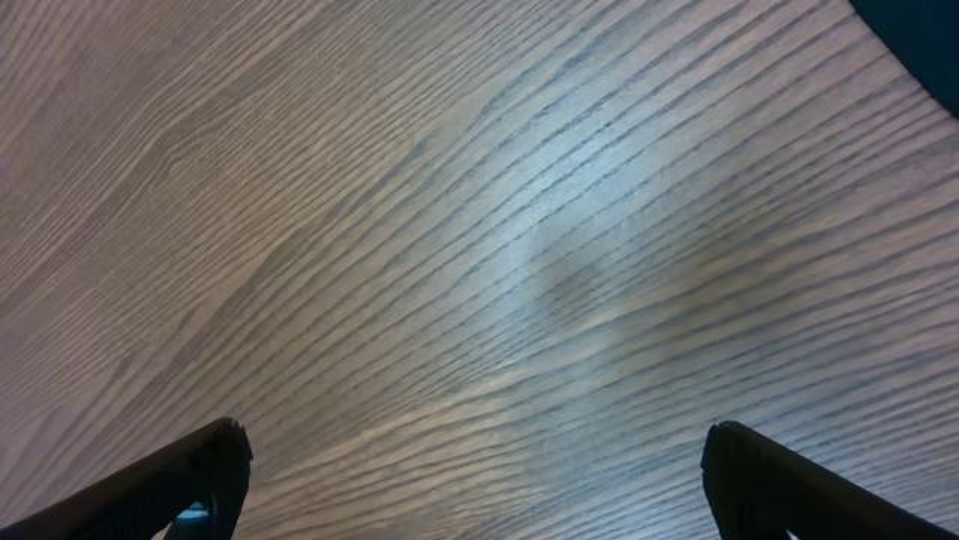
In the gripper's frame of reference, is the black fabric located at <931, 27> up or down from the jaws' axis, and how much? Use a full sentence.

The TCP, moving up or down in gripper coordinates to center on the black fabric located at <931, 27>, needs to go 7.8 centimeters up.

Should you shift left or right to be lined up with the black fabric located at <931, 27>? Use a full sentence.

The black fabric located at <931, 27> lies to the gripper's right.

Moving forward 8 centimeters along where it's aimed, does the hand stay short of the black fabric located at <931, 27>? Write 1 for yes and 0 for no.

1

